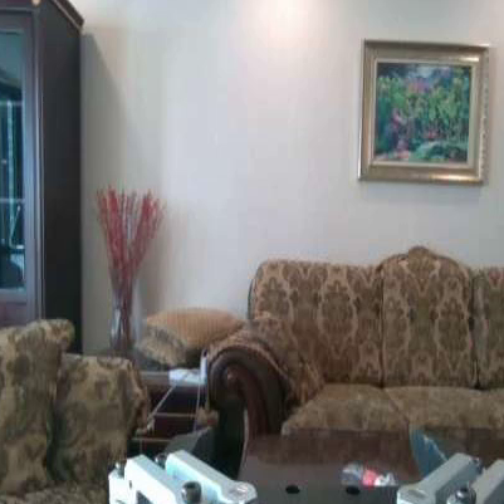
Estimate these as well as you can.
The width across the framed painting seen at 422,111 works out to 2.7 feet.
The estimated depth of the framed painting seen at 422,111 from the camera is 8.7 feet.
